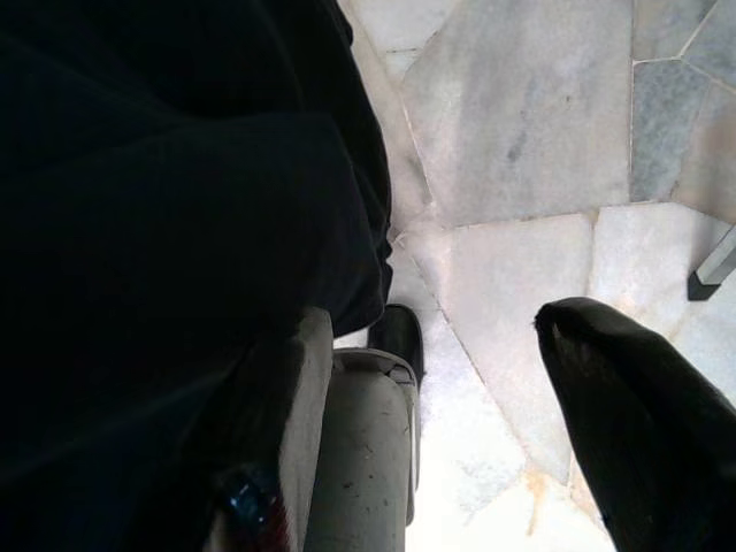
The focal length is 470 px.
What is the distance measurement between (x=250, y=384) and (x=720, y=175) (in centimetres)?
68.6

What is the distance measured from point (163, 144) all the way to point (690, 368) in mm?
108

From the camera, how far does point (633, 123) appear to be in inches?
22.71

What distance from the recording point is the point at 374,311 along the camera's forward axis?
0.602 ft

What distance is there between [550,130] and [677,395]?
58.9cm

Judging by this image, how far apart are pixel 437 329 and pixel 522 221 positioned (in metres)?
0.178

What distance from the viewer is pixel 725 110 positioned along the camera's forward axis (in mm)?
564

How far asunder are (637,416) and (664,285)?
0.615m

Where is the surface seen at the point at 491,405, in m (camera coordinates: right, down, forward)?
(0.162, 0.184, 0.608)

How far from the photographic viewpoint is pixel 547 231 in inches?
23.35

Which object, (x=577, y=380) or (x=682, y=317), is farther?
(x=682, y=317)

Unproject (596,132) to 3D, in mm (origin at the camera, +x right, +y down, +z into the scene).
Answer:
(286, -166, 582)

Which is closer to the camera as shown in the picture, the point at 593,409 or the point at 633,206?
the point at 593,409

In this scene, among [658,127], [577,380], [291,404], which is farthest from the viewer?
[658,127]

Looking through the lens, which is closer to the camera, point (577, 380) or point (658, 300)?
point (577, 380)

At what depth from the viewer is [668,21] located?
567 mm

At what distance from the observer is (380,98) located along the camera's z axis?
24.12 inches

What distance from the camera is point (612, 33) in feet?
1.886

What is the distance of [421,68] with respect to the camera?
606mm

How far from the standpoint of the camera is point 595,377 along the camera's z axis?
0.255 ft

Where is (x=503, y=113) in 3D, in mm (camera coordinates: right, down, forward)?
(172, -195, 594)

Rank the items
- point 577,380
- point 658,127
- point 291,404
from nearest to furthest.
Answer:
1. point 291,404
2. point 577,380
3. point 658,127

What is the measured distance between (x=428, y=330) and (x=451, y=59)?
354 mm
